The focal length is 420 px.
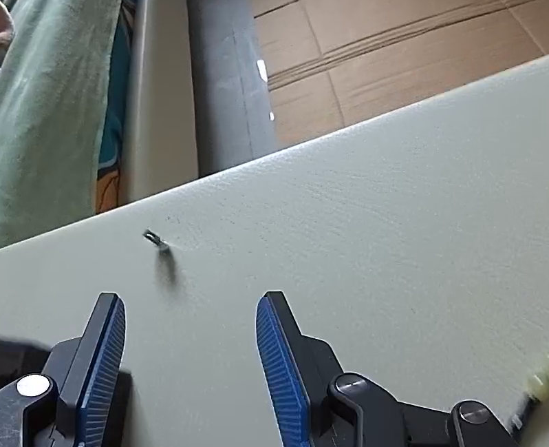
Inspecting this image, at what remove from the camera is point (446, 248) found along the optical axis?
14.3cm

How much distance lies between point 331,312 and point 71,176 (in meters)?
0.302

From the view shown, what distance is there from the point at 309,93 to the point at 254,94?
0.402ft

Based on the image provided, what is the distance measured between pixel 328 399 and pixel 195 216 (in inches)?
4.98

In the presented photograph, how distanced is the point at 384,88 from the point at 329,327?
67.0 cm

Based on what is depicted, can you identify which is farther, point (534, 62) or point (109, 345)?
point (534, 62)

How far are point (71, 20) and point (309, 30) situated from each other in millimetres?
575

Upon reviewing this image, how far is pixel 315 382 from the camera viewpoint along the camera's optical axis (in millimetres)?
83

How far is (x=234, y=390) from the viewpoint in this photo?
0.149m

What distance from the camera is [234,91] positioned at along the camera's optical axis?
868mm

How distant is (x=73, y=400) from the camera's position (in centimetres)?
7.0

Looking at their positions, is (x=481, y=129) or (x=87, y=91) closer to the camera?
(x=481, y=129)

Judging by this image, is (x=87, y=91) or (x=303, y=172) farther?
(x=87, y=91)

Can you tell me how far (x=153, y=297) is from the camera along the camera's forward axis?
0.179 meters

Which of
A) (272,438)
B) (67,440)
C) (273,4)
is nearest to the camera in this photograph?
(67,440)

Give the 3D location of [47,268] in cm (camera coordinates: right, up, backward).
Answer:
(-12.5, -2.7, -21.2)

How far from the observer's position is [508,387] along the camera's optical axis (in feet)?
0.379

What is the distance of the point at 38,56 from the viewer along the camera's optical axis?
37.7 cm

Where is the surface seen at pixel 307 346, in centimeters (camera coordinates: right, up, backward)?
(0.8, -2.8, -9.4)

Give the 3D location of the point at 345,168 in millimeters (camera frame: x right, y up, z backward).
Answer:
(30, 22, -172)

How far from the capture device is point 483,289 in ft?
0.434

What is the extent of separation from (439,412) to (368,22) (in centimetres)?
88.0

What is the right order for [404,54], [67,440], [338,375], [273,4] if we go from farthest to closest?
[273,4], [404,54], [338,375], [67,440]
